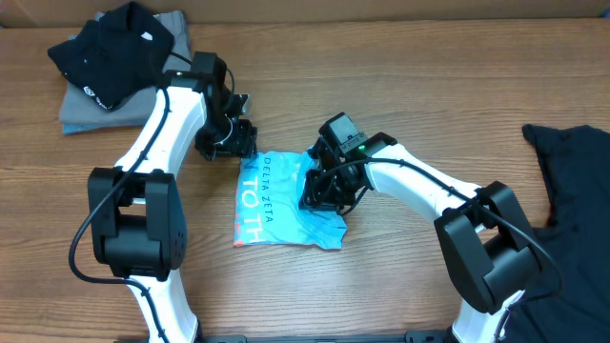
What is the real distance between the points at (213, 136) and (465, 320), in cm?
49.5
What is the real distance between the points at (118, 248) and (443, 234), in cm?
36.7
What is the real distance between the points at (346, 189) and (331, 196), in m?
0.04
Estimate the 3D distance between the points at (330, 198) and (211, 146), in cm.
24.1
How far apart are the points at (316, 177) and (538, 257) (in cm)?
40.5
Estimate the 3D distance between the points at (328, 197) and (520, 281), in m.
0.38
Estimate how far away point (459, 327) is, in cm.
65.6
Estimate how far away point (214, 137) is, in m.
0.76
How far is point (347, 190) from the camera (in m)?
0.77
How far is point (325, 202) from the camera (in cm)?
78.6
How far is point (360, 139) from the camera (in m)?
0.72
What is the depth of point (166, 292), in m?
0.56
